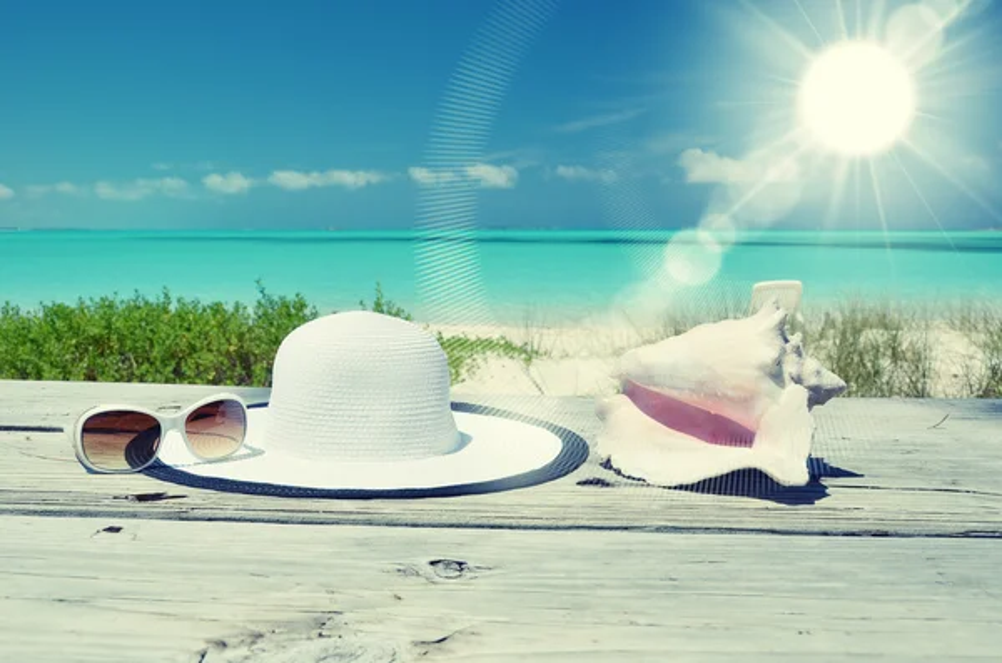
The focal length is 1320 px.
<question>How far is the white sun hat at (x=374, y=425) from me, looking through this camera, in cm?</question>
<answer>about 108.4 cm</answer>
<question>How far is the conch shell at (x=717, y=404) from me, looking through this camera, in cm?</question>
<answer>about 108.7 cm</answer>
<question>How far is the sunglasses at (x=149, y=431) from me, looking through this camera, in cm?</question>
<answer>about 109.3 cm</answer>
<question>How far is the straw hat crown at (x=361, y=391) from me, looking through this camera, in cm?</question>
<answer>about 108.1 cm</answer>
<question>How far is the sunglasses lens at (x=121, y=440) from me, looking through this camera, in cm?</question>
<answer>about 107.7 cm</answer>
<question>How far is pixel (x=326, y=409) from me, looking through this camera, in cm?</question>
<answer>about 108.0 cm</answer>
